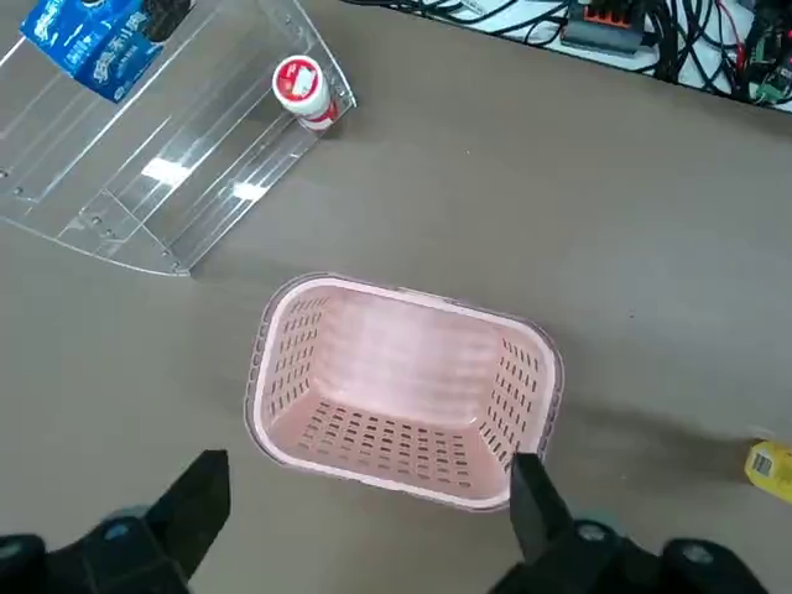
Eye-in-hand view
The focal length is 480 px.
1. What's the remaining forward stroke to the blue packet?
0.241 m.
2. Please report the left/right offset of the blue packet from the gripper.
0.223 m left.
